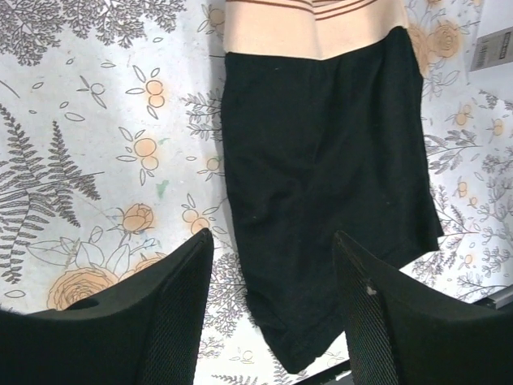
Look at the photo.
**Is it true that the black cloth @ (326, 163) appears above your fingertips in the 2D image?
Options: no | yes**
yes

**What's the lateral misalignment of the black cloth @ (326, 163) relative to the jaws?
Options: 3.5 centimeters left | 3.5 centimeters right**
3.5 centimeters right

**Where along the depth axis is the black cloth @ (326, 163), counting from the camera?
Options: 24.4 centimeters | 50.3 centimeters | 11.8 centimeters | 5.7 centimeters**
24.4 centimeters

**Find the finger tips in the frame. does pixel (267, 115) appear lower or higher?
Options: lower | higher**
higher

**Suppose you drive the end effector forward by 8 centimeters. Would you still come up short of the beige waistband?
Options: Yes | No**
Yes

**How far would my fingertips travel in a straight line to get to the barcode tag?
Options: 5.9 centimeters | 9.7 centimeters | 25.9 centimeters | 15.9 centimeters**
25.9 centimeters

